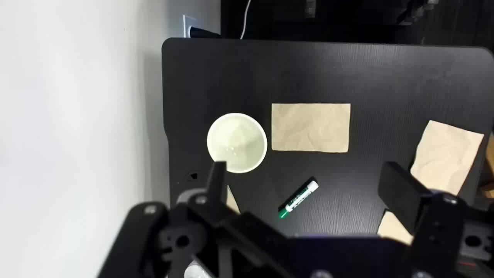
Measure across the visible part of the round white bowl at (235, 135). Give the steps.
Physical size ≈ 12.8 cm
Edge pixels: (212, 123), (262, 161)
Size in the image = √((262 - 212)² + (161 - 123)²) = 63 px
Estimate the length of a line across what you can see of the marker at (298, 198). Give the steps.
Physical size ≈ 12.2 cm
Edge pixels: (278, 216), (316, 183)
Size in the image = √((316 - 278)² + (216 - 183)²) = 50 px
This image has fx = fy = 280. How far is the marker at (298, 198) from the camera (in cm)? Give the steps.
Distance = focal length · physical size / size in the image = 280 · 12.2 / 50 = 68.3 cm
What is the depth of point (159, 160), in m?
0.879
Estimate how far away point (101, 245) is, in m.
0.667
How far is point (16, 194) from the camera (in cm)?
46.1
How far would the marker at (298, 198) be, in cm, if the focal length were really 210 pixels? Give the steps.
Distance = focal length · physical size / size in the image = 210 · 12.2 / 50 = 51.2 cm
